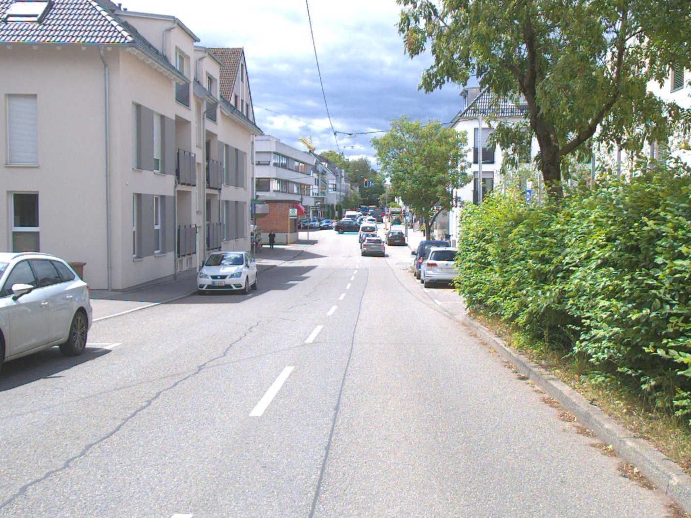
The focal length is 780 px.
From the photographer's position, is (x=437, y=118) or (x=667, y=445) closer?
(x=667, y=445)

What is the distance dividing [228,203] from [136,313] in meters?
24.7

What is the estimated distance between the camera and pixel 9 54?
81.0ft

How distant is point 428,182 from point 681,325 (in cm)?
3803

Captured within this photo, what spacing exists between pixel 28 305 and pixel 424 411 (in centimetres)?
542

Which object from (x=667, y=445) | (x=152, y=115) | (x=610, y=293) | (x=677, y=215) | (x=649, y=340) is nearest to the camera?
(x=677, y=215)

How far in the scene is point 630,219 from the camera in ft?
21.2

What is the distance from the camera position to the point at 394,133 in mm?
44202

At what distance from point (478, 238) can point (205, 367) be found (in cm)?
708

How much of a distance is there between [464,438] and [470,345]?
630 centimetres

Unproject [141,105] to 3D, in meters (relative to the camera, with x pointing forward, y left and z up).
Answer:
(27.28, 6.99, 5.03)

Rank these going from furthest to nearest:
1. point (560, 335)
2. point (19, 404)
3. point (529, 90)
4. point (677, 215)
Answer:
point (529, 90), point (560, 335), point (19, 404), point (677, 215)

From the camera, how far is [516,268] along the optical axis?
10574 millimetres

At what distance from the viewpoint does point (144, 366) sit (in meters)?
10.2

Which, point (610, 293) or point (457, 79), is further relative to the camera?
point (457, 79)

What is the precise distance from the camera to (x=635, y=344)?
672 centimetres

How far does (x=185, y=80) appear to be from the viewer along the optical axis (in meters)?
30.4

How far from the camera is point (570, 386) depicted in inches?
311

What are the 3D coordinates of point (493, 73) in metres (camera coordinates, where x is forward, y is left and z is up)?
(11.49, -2.21, 2.64)

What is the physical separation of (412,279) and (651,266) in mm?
30071

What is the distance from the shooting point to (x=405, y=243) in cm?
7782

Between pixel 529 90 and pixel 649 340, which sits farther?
pixel 529 90

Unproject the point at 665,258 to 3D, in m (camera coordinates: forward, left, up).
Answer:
(5.31, -2.24, 0.00)
